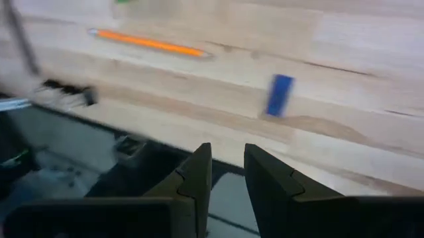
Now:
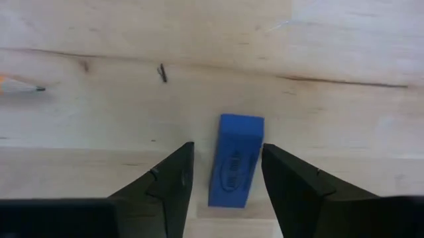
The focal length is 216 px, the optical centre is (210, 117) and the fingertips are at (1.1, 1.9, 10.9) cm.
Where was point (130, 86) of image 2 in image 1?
[243, 59]
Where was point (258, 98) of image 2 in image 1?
[294, 70]
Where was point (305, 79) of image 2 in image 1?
[317, 65]
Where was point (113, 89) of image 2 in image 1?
[237, 60]
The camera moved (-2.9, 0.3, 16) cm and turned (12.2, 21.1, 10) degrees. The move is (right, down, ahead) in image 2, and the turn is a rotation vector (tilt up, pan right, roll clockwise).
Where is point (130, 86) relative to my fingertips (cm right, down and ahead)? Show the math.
Match in image 1: (243, 59)
Lens distortion: small
With the camera's turn undone = (243, 59) rotated by (-12.2, -21.1, -10) degrees = (156, 108)
Shift in x = 156 - 130 = 26 px
Pixels from centre = 156 - 210 = -54 px
Depth = (focal length * move right - pixels from centre * move ahead) / shift = (216 * (-2.9) - (-54) * 16) / 26 = (-626.4 - (-864)) / 26 = 237.6 / 26 = 9.1 cm
Right of the camera = (x - centre x) * depth / focal length = (130 - 210) * 9.1 / 216 = -3.4 cm
Down from the camera = (y - centre y) * depth / focal length = (86 - 117) * 9.1 / 216 = -1.3 cm
From the fingertips = (right, down, depth) - fingertips = (-3.4, -1.3, 9.1) - (1.1, 1.9, 10.9) = (-4.5, -3.2, -1.8) cm
Between the fingers? no
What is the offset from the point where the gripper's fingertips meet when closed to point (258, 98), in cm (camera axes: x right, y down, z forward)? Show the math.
Match in image 1: (294, 70)
Lens distortion: small
With the camera's turn undone = (294, 70) rotated by (-12.2, -21.1, -10) degrees = (205, 112)
Shift in x = 205 - 258 = -53 px
Pixels from centre = 205 - 210 = -5 px
Depth = (focal length * move right - pixels from centre * move ahead) / shift = (216 * (-2.9) - (-5) * 16) / (-53) = (-626.4 - (-80)) / (-53) = -546.4 / (-53) = 10.3 cm
Right of the camera = (x - centre x) * depth / focal length = (258 - 210) * 10.3 / 216 = 2.3 cm
Down from the camera = (y - centre y) * depth / focal length = (98 - 117) * 10.3 / 216 = -0.9 cm
From the fingertips = (right, down, depth) - fingertips = (2.3, -0.9, 10.3) - (1.1, 1.9, 10.9) = (1.2, -2.8, -0.6) cm
Between the fingers? no
